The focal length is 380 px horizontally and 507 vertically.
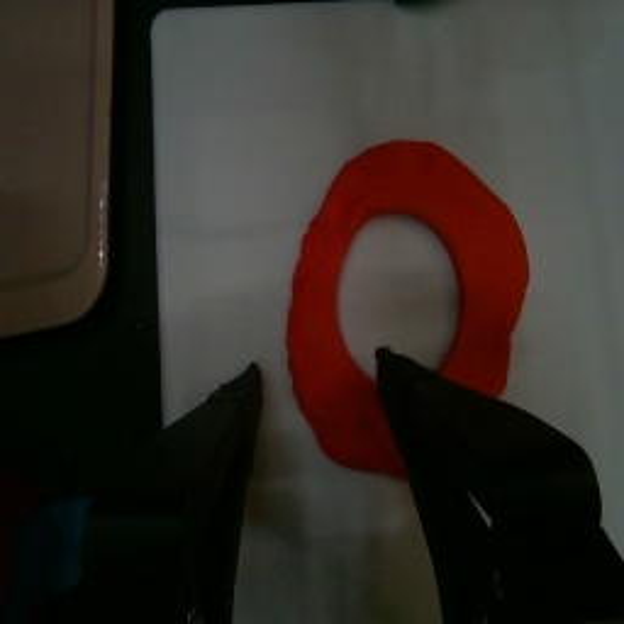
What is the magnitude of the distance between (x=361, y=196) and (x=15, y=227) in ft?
0.476

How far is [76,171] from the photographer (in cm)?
16.1

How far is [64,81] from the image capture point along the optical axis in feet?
0.536

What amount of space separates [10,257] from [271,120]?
0.385 feet

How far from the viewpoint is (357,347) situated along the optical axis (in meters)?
0.156

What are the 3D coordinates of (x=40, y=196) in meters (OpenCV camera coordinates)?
(-0.116, -0.038, 0.160)

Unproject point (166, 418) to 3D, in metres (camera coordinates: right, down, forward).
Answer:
(-0.058, 0.031, 0.151)

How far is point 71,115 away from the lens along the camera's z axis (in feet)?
0.534

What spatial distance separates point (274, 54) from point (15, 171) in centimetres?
11.6

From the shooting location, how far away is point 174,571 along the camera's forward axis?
0.226 ft

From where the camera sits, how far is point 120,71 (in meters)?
0.162

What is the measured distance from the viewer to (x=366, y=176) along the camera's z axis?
0.521 feet

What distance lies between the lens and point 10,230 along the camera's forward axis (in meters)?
0.158

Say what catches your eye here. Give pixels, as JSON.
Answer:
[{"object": "excess dough", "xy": [318, 342]}, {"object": "white mat", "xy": [220, 220]}]
